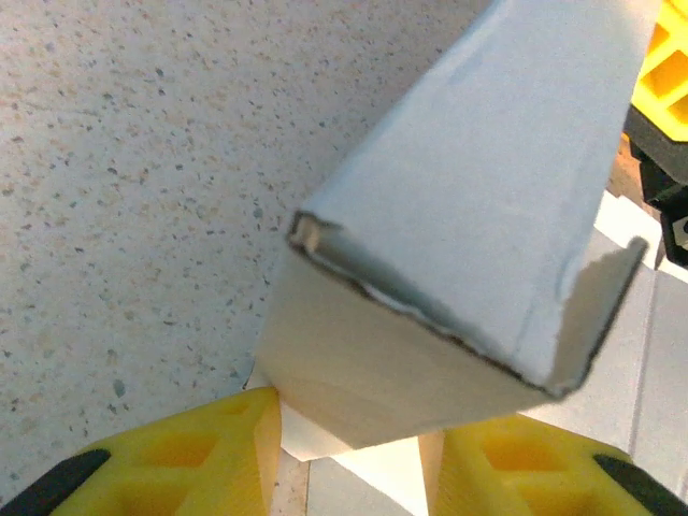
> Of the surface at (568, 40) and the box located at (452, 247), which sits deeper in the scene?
the surface at (568, 40)
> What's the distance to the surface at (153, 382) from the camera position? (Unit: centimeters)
14.5 cm
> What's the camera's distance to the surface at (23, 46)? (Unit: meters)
0.179 m
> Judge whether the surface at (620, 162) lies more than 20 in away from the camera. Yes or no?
no
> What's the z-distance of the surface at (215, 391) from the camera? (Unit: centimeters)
15.0 cm
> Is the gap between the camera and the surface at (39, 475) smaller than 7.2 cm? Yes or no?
no
